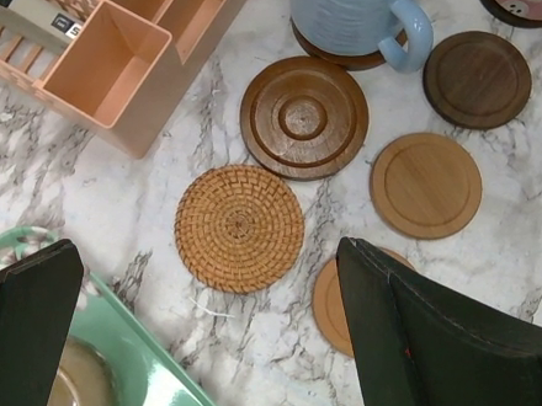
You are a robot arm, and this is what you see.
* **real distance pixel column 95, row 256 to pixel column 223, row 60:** 21 cm.
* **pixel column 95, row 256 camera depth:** 40 cm.
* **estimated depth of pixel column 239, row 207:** 40 cm.
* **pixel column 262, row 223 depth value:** 40 cm.
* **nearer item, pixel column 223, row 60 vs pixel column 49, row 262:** Pixel column 49, row 262.
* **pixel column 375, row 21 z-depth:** 36 cm.
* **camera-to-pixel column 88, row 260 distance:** 40 cm.
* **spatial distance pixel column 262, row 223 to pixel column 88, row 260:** 15 cm.
